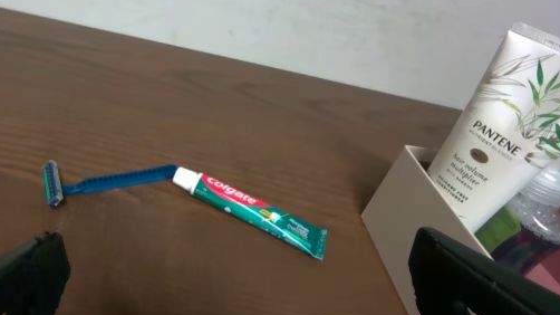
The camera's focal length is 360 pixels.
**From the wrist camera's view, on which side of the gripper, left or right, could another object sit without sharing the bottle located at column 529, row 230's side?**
Left

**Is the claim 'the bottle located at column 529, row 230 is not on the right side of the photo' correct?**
No

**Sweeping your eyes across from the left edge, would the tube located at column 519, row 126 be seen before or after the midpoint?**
After

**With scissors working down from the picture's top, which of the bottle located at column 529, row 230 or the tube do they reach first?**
The tube

